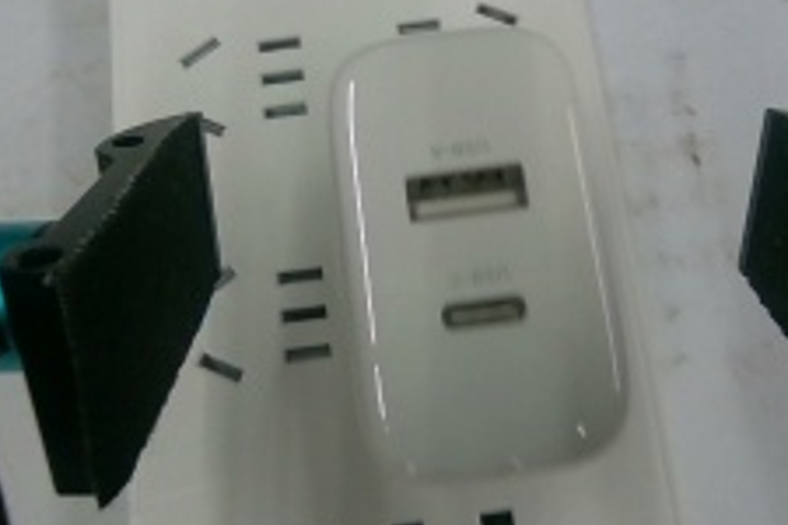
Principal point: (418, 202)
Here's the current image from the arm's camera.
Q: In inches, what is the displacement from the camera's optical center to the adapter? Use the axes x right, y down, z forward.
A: [0.4, 1.0, 4.7]
